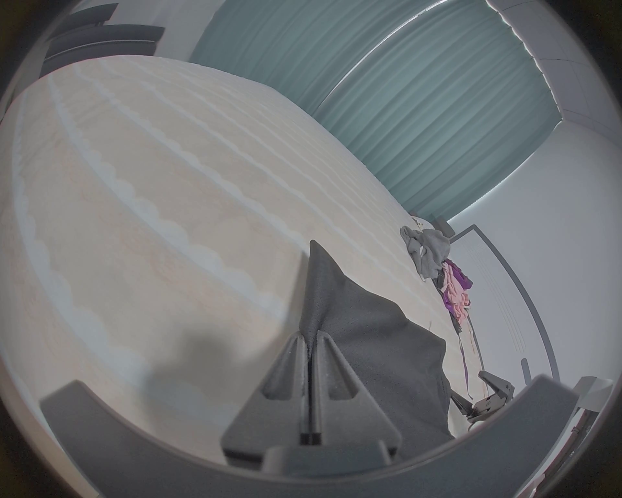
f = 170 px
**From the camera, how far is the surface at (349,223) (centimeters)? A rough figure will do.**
28

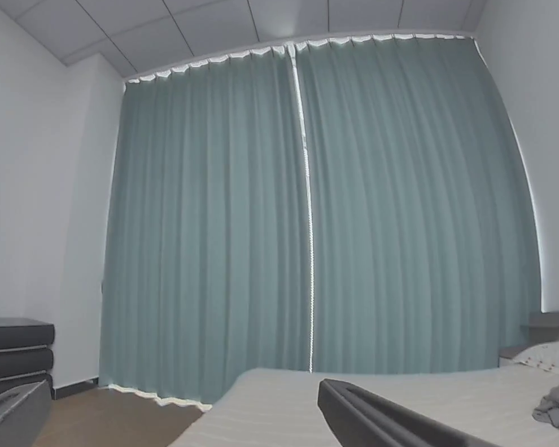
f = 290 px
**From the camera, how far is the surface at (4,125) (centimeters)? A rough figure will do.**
143

